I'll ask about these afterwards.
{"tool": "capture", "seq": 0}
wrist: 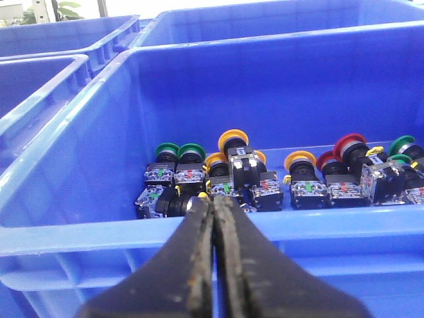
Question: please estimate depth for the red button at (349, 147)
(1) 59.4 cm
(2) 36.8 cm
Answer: 2

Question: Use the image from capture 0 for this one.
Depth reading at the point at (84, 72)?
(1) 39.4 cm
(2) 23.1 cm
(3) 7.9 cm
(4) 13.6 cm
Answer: 1

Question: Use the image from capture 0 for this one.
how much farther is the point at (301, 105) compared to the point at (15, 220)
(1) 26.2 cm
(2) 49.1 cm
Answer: 1

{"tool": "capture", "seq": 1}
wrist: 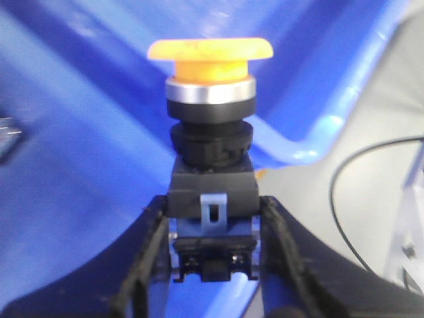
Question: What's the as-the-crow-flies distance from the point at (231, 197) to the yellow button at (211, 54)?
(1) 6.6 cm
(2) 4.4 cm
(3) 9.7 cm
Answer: 2

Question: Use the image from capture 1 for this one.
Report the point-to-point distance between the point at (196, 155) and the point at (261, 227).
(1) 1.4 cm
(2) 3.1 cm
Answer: 2

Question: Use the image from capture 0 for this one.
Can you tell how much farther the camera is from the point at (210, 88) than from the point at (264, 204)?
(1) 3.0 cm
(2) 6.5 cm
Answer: 2

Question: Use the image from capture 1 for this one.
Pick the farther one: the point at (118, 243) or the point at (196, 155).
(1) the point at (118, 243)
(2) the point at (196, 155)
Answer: 2

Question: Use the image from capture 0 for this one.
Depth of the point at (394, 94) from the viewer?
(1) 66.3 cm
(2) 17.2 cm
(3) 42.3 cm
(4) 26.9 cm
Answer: 3

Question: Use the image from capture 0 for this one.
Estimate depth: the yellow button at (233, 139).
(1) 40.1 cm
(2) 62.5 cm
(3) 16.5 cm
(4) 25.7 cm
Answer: 1

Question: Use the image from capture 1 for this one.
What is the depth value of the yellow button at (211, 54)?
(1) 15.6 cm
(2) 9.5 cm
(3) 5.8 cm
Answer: 2

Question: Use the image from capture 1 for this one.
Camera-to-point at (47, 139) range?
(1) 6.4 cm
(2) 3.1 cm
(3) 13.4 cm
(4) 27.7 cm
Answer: 4

